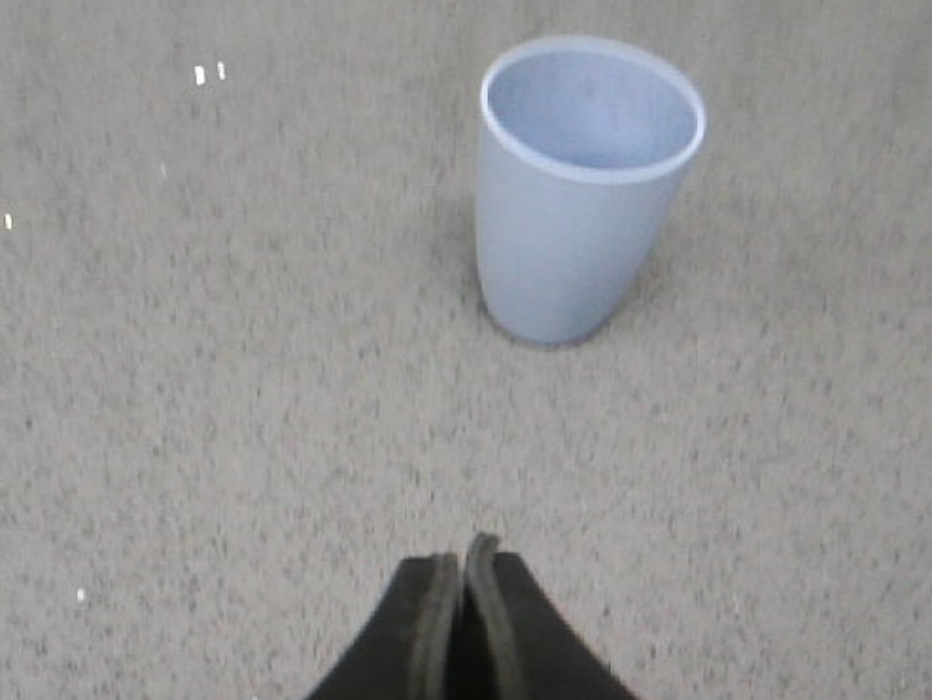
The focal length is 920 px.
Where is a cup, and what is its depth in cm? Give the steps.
Location: (594, 125)
Edge pixels: (584, 335), (596, 38)
Span in the image = sqrt((596 - 584)^2 + (335 - 38)^2) = 297 px
True span: about 11.5 cm
Depth = focal length * true span / span in the image = 920 * 11.5 / 297 = 35.6 cm
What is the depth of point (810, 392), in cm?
39.0
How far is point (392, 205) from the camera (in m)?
0.434
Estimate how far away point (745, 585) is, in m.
0.336
